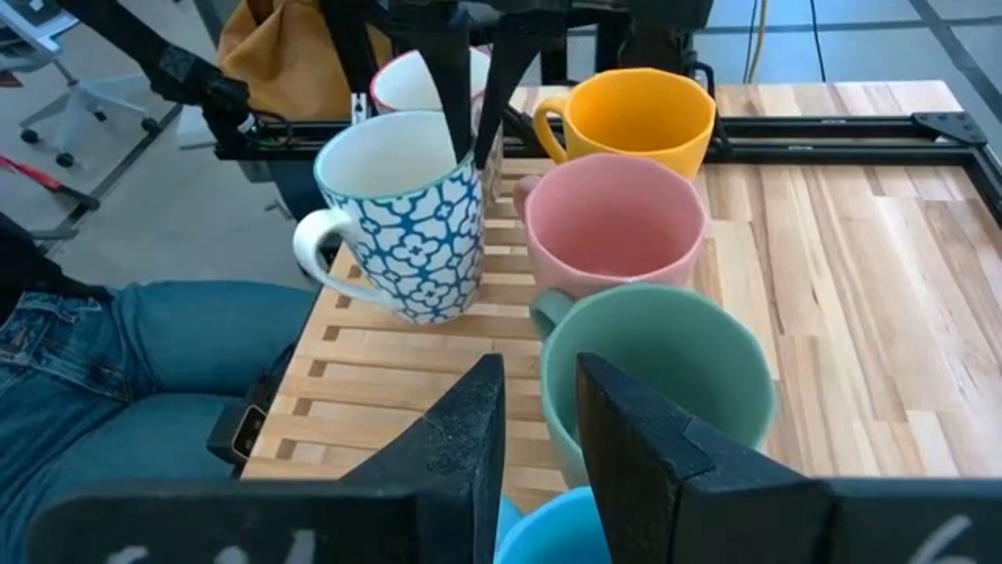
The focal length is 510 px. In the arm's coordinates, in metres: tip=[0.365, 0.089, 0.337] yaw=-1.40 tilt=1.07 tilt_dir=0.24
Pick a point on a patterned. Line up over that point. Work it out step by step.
Patterned: at (398, 212)
Spot straight below the gripper: (556, 493)
Gap right in the image ~ -0.065 m
Gap up in the image ~ 0.123 m
Image right, in the arm's axes = (cos(yaw), sin(yaw)) = (cos(-1.40), sin(-1.40)) = (0.170, -0.985)
Image up, in the arm's axes = (-sin(yaw), cos(yaw)) = (0.985, 0.170)
Move = gap right * image right + gap up * image up = -0.065 * (0.170, -0.985) + 0.123 * (0.985, 0.170) = (0.110, 0.085) m
Goal = tip + move = (0.365, 0.089) + (0.110, 0.085) = (0.475, 0.174) m
Length of the move = sqrt(0.110**2 + 0.085**2) = 0.139 m
Already lined up (within 0.02 m)? 0.139 >= 0.02, so no
